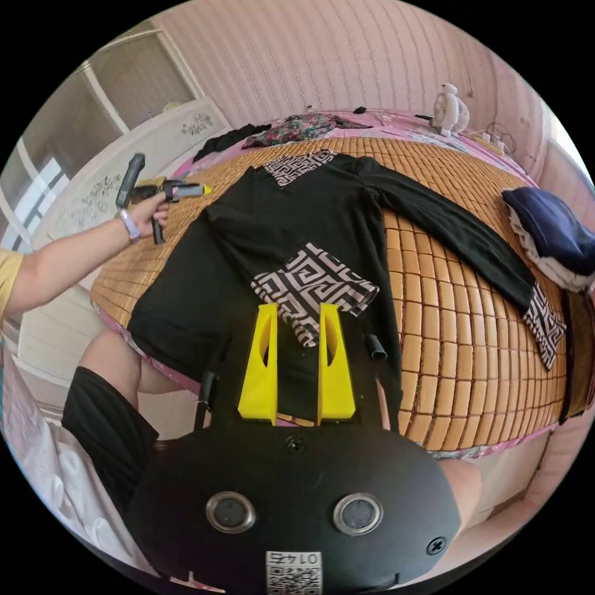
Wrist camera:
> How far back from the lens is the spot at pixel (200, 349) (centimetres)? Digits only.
20.9
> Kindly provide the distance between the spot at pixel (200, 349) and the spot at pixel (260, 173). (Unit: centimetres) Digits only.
45.8
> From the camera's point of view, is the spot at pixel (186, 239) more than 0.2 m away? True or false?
True
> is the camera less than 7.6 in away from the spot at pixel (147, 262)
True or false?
False
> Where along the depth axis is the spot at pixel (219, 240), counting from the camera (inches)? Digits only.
11.7
